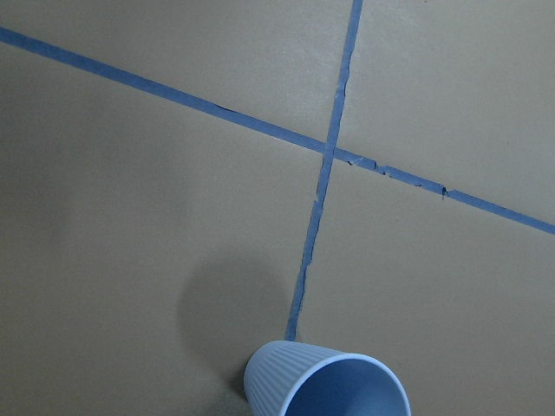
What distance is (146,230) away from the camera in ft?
0.959

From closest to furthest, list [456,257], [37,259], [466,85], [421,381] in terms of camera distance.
[37,259] → [421,381] → [456,257] → [466,85]

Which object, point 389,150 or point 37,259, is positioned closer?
point 37,259

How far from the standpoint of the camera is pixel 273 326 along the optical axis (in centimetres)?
31.8

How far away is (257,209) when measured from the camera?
0.323 metres

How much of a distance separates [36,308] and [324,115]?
263 mm

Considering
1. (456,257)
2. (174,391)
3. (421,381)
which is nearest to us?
(174,391)

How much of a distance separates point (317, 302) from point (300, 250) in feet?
0.147

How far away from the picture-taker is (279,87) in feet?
1.116

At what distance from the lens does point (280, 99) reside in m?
0.339

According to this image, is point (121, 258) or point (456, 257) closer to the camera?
point (121, 258)

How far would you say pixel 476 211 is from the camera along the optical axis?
40.2cm

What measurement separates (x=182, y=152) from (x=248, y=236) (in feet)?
0.268

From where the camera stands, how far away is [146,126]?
0.299m

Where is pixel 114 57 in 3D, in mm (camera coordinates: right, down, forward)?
(-120, -112, 296)

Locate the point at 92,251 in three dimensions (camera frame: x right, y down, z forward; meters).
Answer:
(-0.128, 0.029, 0.279)

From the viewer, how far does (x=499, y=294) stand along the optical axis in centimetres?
40.2

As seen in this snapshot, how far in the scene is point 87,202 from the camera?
0.921ft

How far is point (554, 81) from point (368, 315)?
357mm

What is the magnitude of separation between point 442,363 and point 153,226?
0.933 feet

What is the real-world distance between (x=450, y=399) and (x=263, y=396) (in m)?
0.214

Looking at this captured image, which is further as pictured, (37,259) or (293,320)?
(293,320)

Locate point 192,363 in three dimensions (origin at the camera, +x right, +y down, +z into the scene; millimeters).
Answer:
(-62, 112, 295)
